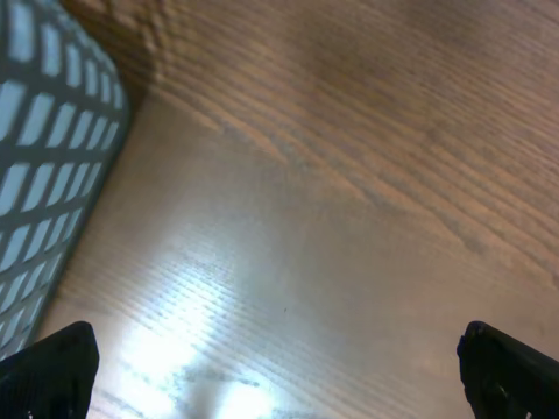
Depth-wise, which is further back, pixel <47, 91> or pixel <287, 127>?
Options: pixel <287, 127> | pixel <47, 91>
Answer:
pixel <287, 127>
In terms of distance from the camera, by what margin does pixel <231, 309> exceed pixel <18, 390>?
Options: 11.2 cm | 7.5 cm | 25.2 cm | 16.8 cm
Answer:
25.2 cm
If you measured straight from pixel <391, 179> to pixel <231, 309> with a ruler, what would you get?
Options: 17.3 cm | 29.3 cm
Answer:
17.3 cm
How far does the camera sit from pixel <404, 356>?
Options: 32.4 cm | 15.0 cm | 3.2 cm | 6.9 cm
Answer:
32.4 cm
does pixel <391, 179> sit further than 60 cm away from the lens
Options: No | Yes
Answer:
No
